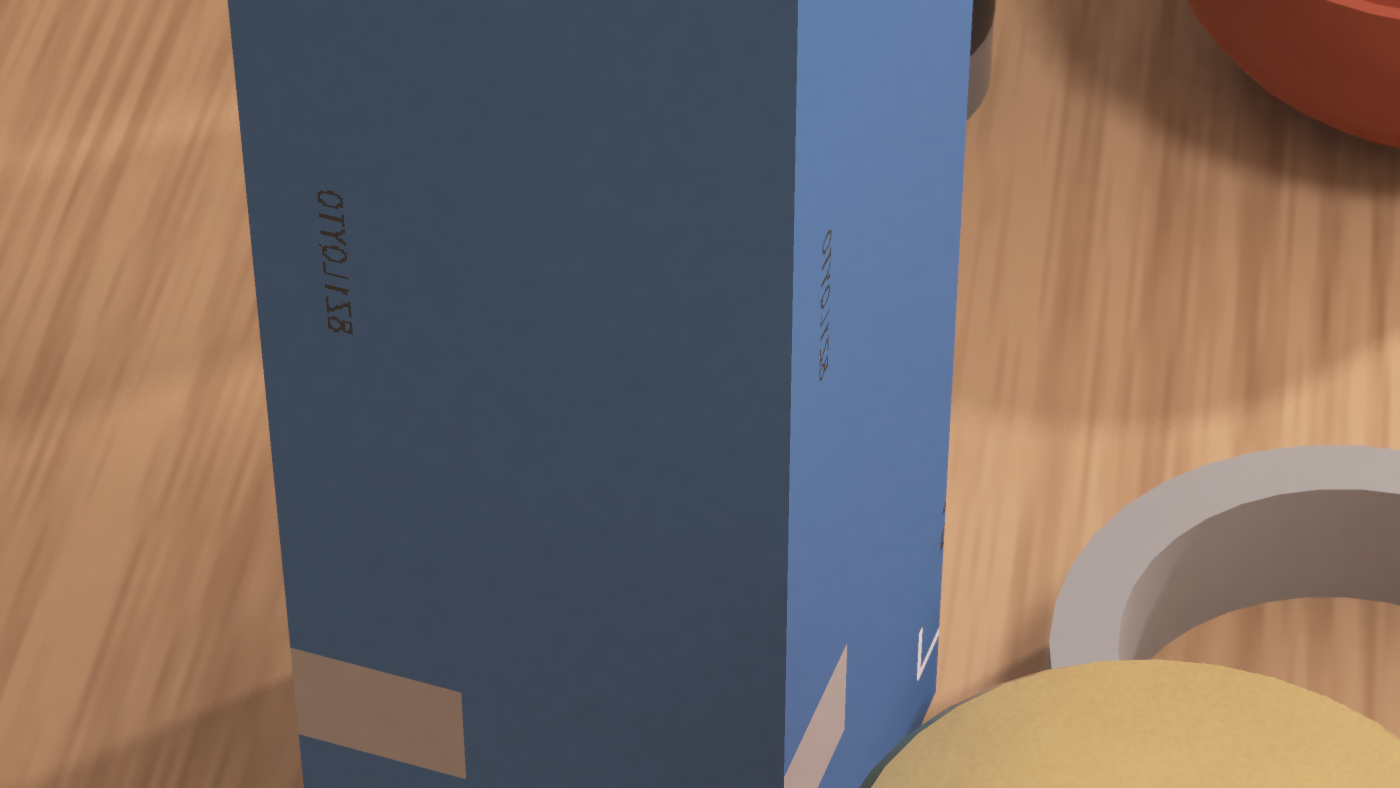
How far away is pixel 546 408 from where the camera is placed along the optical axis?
52.4cm

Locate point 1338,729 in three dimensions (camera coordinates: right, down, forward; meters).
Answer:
(0.078, 0.041, 0.497)

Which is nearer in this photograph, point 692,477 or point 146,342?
point 692,477

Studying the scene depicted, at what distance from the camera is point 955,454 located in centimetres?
68.8

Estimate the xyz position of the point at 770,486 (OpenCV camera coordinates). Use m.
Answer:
(0.009, 0.012, 0.519)

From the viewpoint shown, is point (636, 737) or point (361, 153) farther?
point (636, 737)

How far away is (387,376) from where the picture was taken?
0.530 m

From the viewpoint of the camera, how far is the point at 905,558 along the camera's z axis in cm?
59.8

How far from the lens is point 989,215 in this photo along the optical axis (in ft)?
2.411

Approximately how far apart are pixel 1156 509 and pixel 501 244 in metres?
0.170

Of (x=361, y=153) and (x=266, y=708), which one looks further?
(x=266, y=708)

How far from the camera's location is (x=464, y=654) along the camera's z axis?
56.0 cm

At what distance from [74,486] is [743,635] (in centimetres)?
18.2

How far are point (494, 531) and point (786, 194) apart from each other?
0.079 meters

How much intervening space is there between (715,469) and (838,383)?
0.87 inches

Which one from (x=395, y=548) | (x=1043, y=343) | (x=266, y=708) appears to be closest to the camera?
(x=395, y=548)

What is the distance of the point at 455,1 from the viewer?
485mm

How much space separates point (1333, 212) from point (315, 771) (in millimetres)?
241

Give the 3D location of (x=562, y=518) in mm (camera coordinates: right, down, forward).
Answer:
(-18, 16, 536)

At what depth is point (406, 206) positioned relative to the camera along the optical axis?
0.509m

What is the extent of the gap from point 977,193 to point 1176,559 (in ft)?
0.390

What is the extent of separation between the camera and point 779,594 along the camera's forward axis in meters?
0.531

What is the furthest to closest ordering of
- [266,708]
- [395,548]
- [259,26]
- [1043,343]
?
[1043,343] → [266,708] → [395,548] → [259,26]
